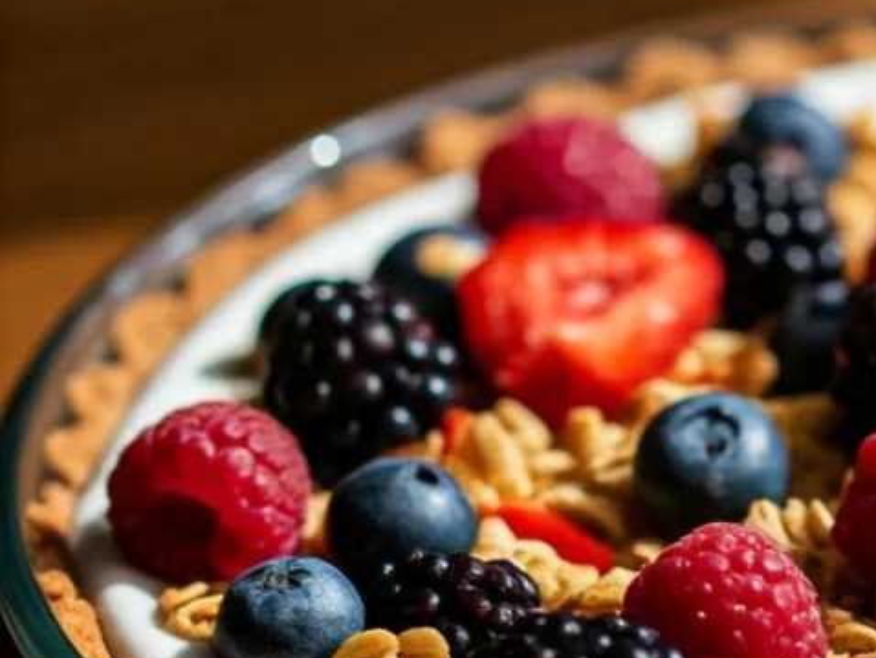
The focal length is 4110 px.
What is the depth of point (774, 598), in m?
0.39
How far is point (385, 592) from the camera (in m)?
0.41
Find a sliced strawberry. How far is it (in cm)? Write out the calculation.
Position in the image: (587, 308)
Edge pixels: (466, 338), (721, 275)
Span in the image = √((721 − 466)² + (338 − 275)²) = 263 px
True span ≈ 2.9 cm
Depth = focal length × true span / span in the image = 4110 × 2.9 / 263 = 45.3 cm
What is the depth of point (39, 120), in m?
0.56
